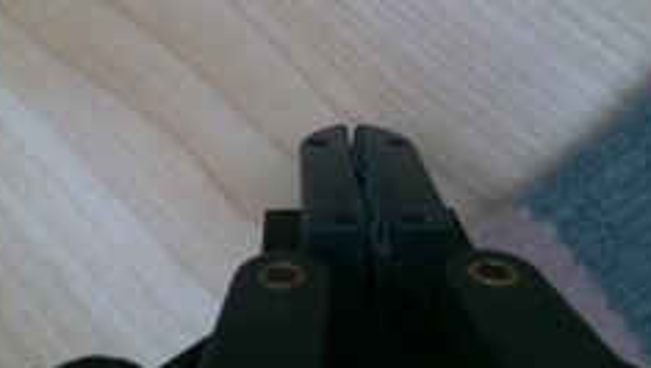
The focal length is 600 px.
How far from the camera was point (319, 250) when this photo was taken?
7.5cm

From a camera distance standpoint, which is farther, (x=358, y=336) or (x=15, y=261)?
(x=15, y=261)

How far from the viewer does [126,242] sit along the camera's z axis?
12.0 cm

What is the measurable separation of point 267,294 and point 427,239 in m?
0.021

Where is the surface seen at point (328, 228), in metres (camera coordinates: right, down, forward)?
(0.000, 0.005, 0.075)

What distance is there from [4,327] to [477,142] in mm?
101

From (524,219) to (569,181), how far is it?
1.1 cm

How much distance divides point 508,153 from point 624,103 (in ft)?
0.077

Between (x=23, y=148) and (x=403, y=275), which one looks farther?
(x=23, y=148)

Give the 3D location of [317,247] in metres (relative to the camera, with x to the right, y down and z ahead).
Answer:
(-0.001, 0.008, 0.075)

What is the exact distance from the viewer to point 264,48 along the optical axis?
12.1 centimetres

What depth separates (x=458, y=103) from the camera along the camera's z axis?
0.117 m

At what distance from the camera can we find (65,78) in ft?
0.409

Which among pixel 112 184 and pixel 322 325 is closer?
pixel 322 325

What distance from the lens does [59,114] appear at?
12.4 cm

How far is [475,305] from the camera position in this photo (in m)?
0.065

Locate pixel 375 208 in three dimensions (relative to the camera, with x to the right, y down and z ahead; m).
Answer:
(0.007, 0.003, 0.082)

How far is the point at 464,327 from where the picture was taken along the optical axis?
6.5 cm

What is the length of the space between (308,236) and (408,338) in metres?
0.018

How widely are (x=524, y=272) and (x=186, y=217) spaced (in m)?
0.070

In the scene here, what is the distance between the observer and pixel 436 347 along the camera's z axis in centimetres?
7.7
